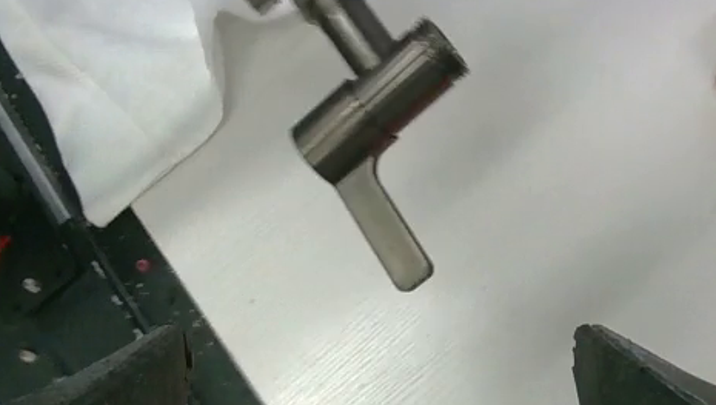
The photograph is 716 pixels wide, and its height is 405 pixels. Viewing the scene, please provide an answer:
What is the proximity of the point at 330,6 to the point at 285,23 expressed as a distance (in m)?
0.32

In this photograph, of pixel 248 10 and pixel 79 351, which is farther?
pixel 248 10

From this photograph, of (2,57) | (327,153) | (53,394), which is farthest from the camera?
(2,57)

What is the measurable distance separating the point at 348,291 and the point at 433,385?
0.09 meters

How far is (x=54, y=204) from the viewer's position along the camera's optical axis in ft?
1.76

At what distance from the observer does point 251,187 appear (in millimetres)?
498

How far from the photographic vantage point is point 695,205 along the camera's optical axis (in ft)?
1.35

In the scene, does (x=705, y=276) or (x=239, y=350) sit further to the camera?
(x=239, y=350)

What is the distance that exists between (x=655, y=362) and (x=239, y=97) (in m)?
0.46

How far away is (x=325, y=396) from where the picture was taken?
0.42 metres

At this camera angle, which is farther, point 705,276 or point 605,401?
point 705,276

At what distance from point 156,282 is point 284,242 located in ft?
0.34

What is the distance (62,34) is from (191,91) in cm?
13.6

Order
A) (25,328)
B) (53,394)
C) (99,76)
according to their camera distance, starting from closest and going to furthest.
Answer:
(53,394), (25,328), (99,76)

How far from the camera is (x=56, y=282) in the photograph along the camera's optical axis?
496mm

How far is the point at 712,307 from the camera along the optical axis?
38.6 cm

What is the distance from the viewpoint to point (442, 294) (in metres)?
0.43

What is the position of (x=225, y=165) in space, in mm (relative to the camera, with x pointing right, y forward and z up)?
(-99, 511, 27)

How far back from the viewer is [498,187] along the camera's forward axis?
1.477 ft

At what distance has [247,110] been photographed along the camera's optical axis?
526mm

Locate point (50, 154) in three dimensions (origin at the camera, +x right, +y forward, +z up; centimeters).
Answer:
(-25.6, 56.9, 3.9)

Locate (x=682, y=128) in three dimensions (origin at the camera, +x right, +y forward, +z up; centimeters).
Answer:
(21.4, 43.4, 4.9)

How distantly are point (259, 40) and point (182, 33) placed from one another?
60 millimetres
